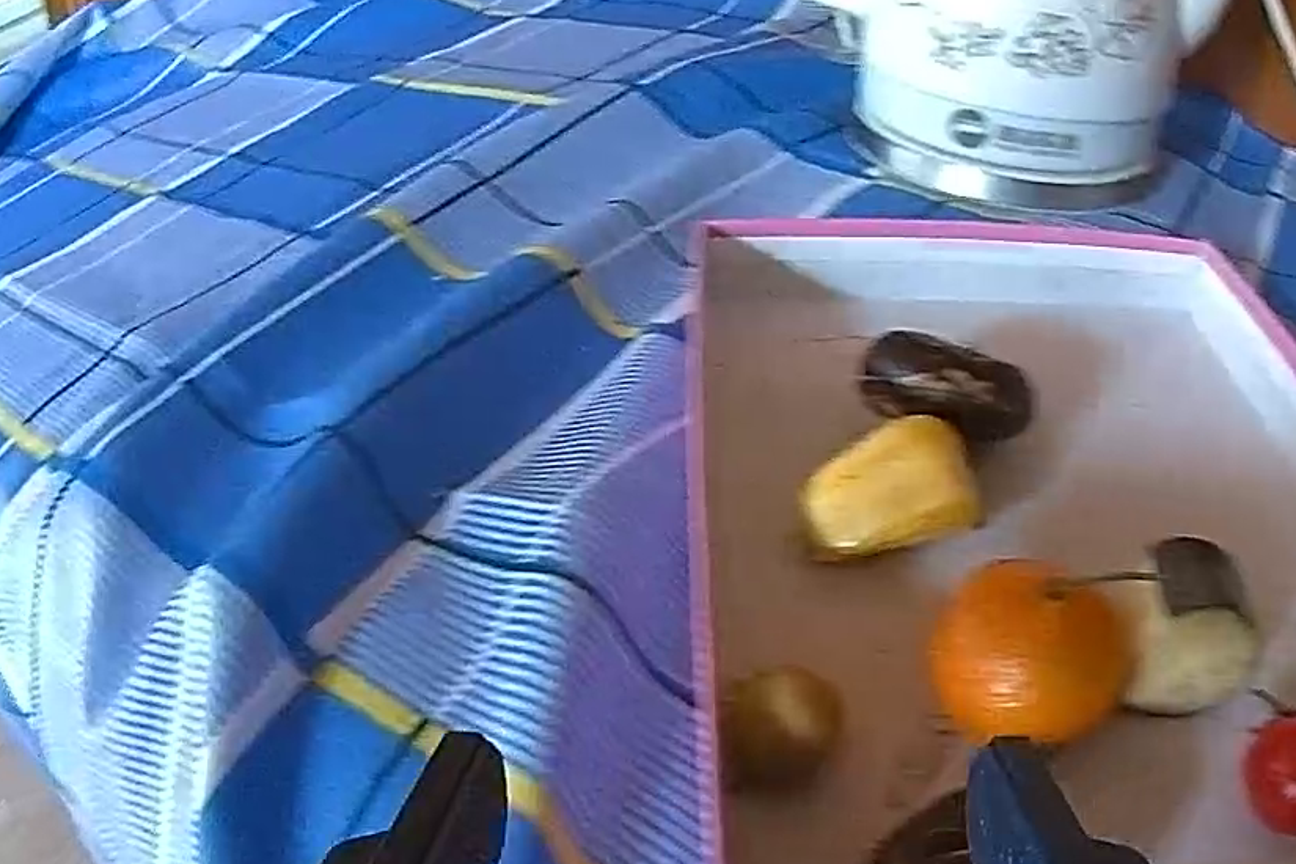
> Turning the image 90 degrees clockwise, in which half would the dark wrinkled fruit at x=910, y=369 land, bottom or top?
Bottom.
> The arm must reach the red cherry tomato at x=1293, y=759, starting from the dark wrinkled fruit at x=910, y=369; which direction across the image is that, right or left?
Right.
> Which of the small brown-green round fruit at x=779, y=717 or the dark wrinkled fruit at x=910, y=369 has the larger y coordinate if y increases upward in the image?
The dark wrinkled fruit.
